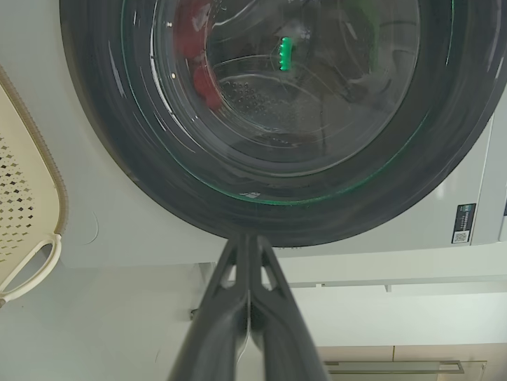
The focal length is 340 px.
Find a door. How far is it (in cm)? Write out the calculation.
Location: (100, 82)
Edge pixels: (78, 94), (501, 94)
Size in pixels = 501 - 78 = 423 px
Physical size ≈ 45.9 cm
Distance = focal length × physical size / size in pixels = 340 × 45.9 / 423 = 36.9 cm
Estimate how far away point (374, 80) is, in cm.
40.2
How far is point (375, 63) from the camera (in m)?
0.395
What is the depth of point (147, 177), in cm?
42.9
